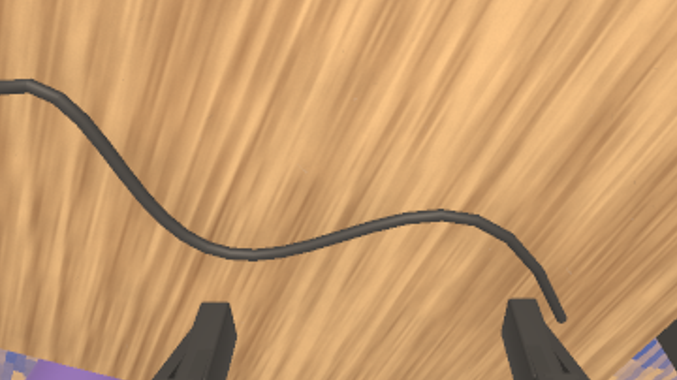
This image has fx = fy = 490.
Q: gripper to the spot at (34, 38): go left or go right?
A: Left
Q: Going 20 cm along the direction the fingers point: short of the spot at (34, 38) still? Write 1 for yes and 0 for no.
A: 0
